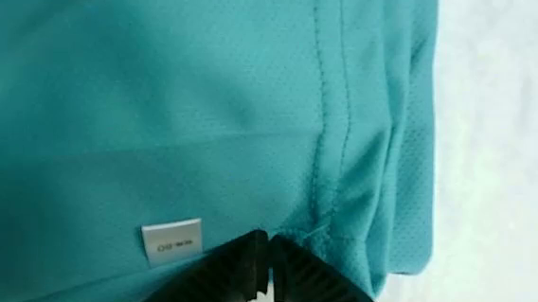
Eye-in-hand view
Q1. What's the depth to the teal shirt located at [187, 100] (centimetres)?
A1. Seen from the camera, the teal shirt located at [187, 100] lies at a depth of 11.1cm.

Q2. What is the depth value of the small white label located at [173, 240] (centimetres)?
A2. The camera is separated from the small white label located at [173, 240] by 12.3cm.

Q3. What's your best estimate of how long the small white label located at [173, 240] is (centimetres)?
A3. Judging from the image, the small white label located at [173, 240] is about 1.6cm long.

